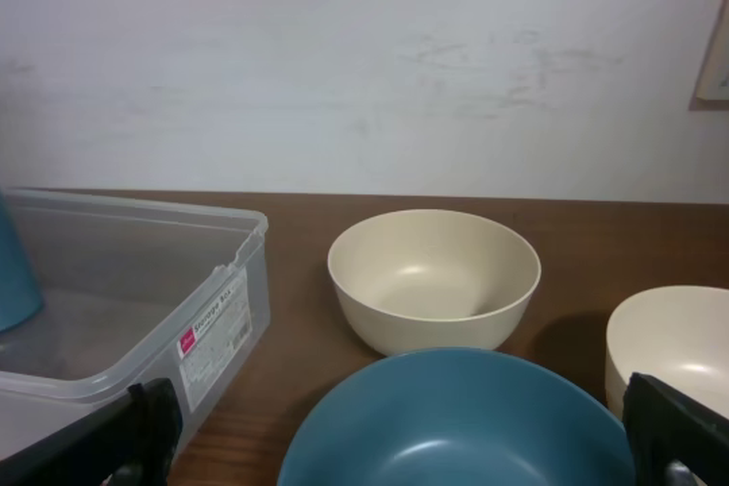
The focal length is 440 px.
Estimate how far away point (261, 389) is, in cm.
32.0
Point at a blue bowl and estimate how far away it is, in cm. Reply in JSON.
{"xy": [458, 417], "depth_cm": 26.4}
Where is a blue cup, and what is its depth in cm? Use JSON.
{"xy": [3, 299], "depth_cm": 36.2}
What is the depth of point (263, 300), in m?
0.36
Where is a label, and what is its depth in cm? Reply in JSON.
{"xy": [209, 343], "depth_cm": 26.8}
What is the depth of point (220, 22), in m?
0.54
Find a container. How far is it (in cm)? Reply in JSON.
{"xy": [149, 267], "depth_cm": 37.9}
